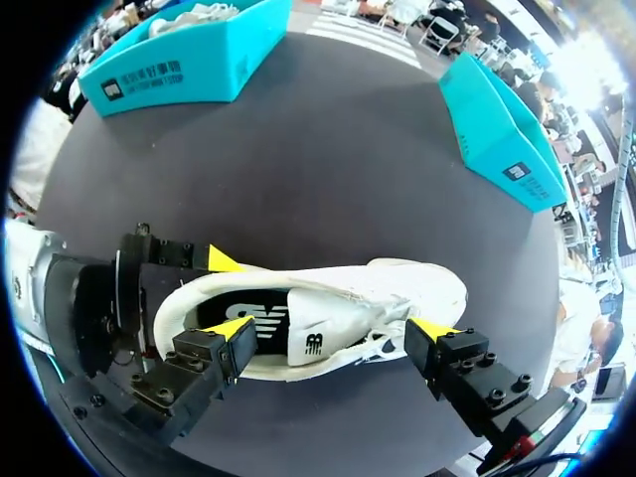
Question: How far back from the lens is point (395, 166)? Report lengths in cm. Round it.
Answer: 27 centimeters

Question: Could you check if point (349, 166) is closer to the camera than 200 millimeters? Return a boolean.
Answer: false

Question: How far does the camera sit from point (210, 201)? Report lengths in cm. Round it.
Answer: 20 centimeters

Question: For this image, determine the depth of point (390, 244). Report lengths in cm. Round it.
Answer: 24 centimeters

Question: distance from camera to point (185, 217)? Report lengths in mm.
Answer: 192 millimeters

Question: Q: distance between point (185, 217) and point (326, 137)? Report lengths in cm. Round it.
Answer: 20 centimeters

